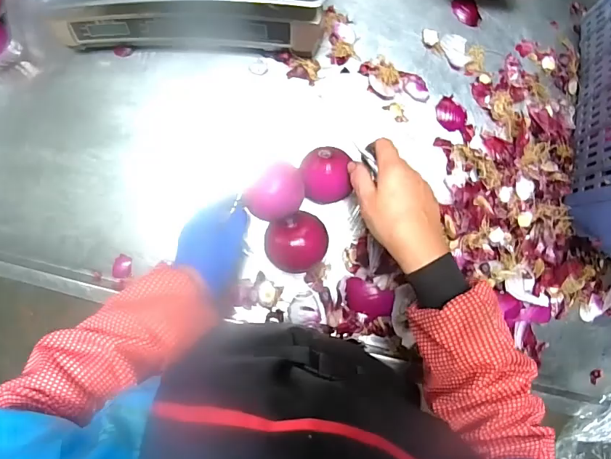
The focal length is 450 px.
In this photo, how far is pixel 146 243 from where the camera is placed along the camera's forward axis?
531 mm

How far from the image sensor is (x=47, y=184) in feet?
1.712

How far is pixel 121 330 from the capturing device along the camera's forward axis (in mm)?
362

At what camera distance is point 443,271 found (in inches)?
15.62

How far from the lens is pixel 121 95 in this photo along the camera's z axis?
0.526 m

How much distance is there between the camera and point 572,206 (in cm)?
49.4

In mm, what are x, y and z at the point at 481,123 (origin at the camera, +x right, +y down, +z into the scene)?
(228, -139, 532)

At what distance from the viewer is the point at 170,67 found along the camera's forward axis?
1.728ft

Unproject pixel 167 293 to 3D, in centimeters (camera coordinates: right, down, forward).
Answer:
(-12.9, 5.9, 40.1)

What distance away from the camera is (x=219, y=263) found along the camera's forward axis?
44.4 cm

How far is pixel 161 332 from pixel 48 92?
394 millimetres

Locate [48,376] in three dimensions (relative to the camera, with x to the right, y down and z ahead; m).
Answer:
(-0.210, 0.119, 0.309)

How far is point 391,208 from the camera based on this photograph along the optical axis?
0.407m

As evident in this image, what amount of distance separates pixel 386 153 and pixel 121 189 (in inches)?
12.80
